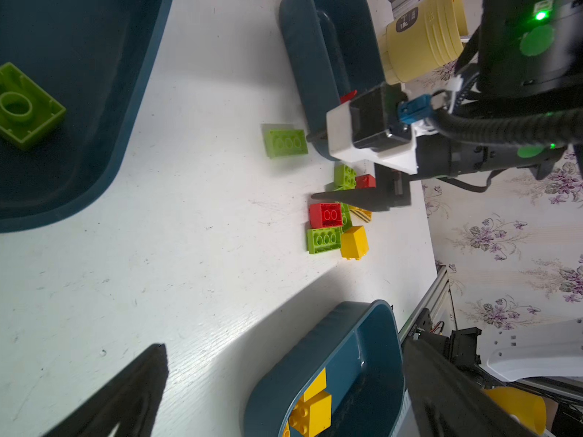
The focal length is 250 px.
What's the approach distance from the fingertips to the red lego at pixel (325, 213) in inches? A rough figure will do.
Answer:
10
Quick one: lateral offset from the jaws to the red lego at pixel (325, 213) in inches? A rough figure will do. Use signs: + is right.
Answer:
2
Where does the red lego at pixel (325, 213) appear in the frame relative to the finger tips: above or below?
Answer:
above
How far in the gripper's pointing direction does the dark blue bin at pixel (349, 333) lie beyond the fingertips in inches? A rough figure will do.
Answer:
5
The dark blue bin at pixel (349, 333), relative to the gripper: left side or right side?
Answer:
right
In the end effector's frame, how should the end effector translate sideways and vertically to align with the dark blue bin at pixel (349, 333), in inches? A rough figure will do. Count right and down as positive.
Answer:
(3, 6)
